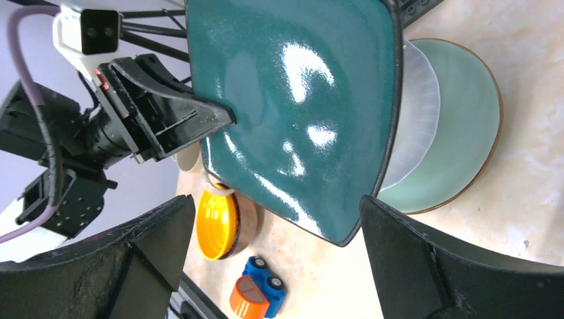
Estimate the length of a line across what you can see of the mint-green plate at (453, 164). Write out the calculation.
Physical size: about 16.6 cm
Opposite edges: (428, 210), (464, 48)
Size in pixels = sqrt((464 - 428)^2 + (210 - 48)^2) = 166 px
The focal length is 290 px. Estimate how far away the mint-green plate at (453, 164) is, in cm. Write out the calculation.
Distance = focal length * physical size / size in pixels = 290 * 16.6 / 166 = 29.0 cm
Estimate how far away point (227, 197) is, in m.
0.454
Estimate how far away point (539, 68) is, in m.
0.257
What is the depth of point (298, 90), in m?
0.201
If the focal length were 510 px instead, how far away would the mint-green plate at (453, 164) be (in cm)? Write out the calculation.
Distance = focal length * physical size / size in pixels = 510 * 16.6 / 166 = 51.0 cm
